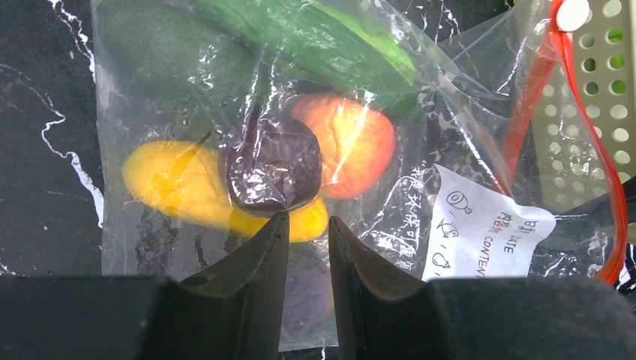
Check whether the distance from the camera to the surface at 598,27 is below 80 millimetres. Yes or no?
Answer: No.
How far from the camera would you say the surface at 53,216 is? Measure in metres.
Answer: About 0.204 metres from the camera.
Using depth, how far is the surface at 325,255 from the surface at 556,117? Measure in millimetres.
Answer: Roughly 196 millimetres in a straight line.
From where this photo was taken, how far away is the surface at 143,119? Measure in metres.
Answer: Roughly 0.201 metres from the viewpoint.
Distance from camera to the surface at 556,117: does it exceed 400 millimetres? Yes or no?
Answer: No.
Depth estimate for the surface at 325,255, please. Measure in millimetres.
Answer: Looks like 216 millimetres.
